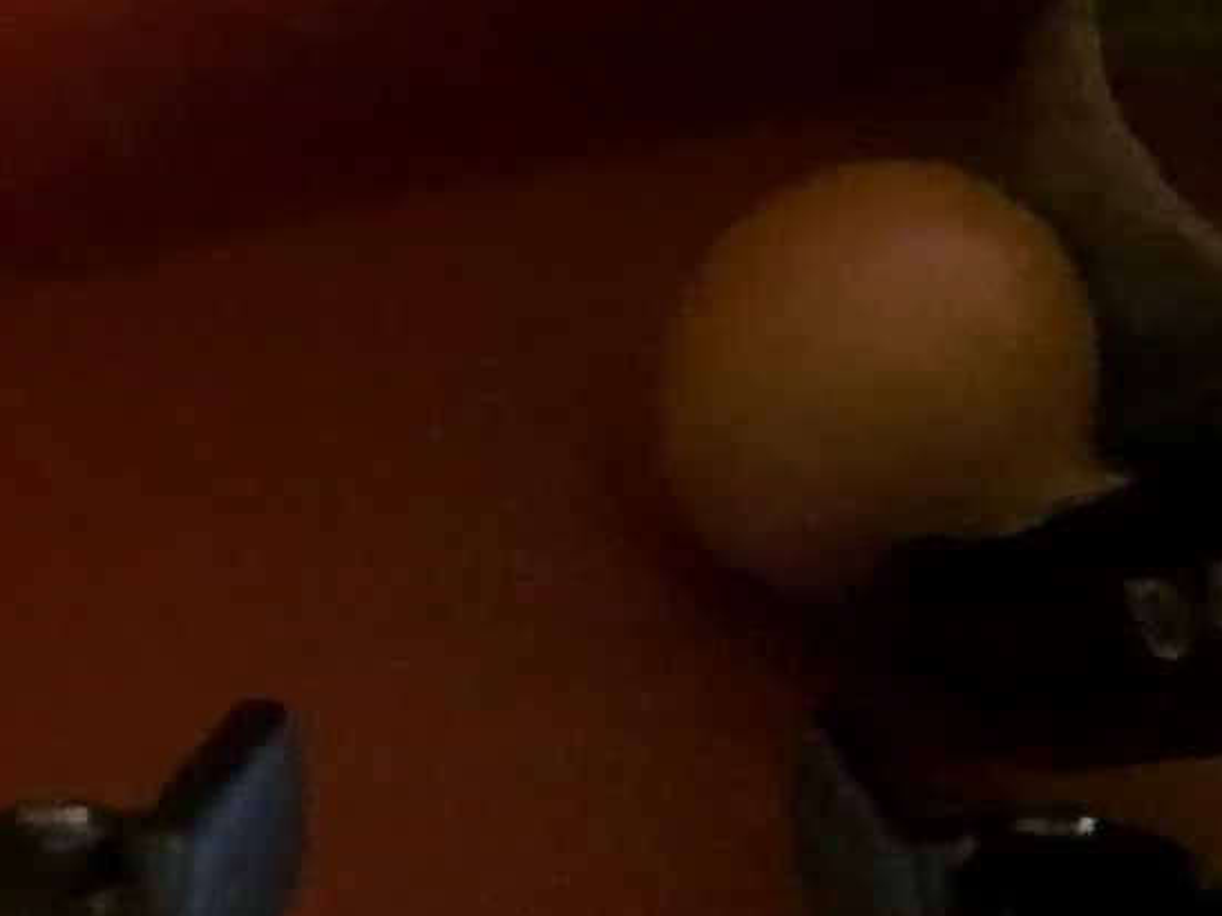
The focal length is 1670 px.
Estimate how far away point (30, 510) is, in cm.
22.8
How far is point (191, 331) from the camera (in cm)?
24.0
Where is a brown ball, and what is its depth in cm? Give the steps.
Position in the image: (881, 358)
Edge pixels: (664, 449), (1080, 287)
Apparent size = √((1080 − 664)² + (449 − 287)²) = 446 px
True size ≈ 5.4 cm
Distance from the camera = focal length × true size / apparent size = 1670 × 5.4 / 446 = 20.2 cm
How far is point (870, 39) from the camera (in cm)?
23.8
